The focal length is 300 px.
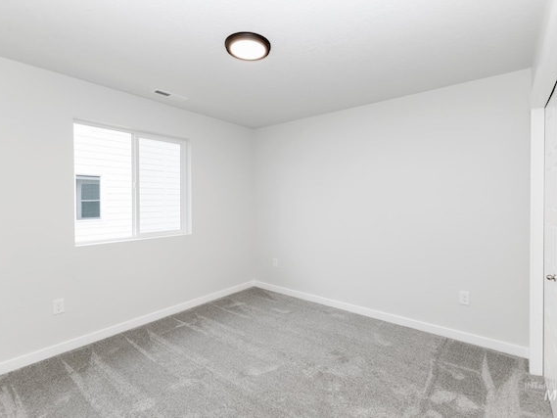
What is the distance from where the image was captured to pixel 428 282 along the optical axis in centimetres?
294

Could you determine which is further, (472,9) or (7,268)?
(7,268)

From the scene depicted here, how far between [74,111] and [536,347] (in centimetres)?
424

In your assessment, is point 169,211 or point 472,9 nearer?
point 472,9

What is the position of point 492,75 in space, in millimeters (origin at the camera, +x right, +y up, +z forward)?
(1859, 1153, 2532)

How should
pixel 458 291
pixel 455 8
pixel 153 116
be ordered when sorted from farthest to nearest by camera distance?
pixel 153 116, pixel 458 291, pixel 455 8

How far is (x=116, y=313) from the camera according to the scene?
2.99 meters

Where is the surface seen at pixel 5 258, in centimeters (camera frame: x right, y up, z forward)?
(-211, -39, 234)

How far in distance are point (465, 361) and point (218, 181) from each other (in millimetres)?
3242

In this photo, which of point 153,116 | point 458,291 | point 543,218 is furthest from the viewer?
point 153,116

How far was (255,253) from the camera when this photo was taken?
4539 millimetres

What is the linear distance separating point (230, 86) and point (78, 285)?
2.31m

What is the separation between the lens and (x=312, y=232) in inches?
151

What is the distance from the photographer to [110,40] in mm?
2044

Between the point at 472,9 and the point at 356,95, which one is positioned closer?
the point at 472,9

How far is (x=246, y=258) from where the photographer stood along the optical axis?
4.41m

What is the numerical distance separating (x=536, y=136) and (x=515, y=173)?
14.7 inches

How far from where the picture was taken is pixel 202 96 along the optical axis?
10.1 feet

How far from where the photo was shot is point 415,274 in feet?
9.89

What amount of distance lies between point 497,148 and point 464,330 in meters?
1.68

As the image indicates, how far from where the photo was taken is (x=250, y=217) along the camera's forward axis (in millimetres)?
4454

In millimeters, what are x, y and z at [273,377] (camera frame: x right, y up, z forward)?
(-35, -1267, 2230)

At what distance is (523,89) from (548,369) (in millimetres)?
2125
